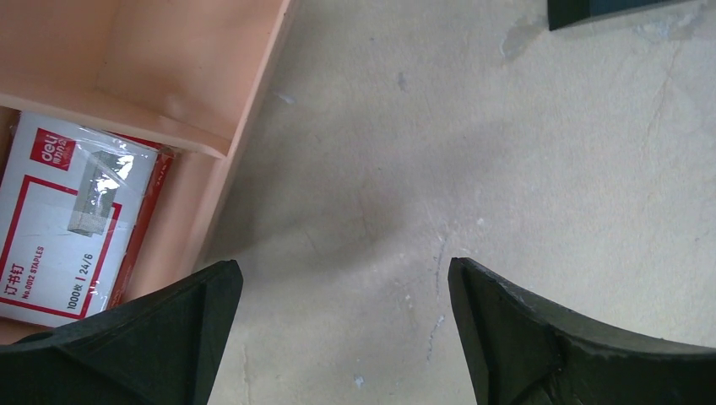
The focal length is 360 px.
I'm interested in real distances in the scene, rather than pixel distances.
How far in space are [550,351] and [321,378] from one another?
0.15m

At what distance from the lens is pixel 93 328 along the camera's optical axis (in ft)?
0.26

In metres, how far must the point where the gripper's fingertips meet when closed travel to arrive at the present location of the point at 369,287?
0.04

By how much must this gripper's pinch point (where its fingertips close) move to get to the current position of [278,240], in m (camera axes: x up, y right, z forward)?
(0.009, -0.032, 0.023)

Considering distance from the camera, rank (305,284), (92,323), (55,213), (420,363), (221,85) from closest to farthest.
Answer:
(92,323) → (55,213) → (221,85) → (305,284) → (420,363)

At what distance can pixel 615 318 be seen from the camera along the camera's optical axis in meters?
0.22

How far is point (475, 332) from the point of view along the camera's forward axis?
0.12m

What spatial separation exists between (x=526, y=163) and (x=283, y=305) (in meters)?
0.14

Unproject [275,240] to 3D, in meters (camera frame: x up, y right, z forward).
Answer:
(-0.016, -0.041, 0.171)

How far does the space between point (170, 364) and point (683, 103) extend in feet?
0.89

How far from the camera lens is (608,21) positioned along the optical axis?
180mm

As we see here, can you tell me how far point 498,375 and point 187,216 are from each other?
0.415 feet

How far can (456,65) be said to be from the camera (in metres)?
0.17

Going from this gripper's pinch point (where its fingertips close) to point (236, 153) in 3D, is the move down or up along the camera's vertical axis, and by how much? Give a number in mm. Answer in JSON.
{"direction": "up", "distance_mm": 46}

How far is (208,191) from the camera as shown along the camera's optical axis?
0.15m

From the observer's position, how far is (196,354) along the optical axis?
111 mm

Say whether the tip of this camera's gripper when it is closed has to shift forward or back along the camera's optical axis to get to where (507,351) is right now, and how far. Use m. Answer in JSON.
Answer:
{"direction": "back", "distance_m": 0.052}

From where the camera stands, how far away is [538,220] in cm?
19.7

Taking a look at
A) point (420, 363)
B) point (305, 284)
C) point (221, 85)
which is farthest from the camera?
point (420, 363)

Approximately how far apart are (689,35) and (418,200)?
0.557 ft

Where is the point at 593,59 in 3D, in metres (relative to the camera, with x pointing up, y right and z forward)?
(0.075, 0.117, 0.183)

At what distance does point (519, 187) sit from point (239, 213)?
0.464 ft

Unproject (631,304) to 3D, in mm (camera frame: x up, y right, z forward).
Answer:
(-61, 167, 223)

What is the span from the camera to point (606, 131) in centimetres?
19.3

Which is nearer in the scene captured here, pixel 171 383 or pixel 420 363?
pixel 171 383

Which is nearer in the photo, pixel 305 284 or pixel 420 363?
pixel 305 284

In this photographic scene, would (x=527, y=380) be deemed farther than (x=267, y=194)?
No
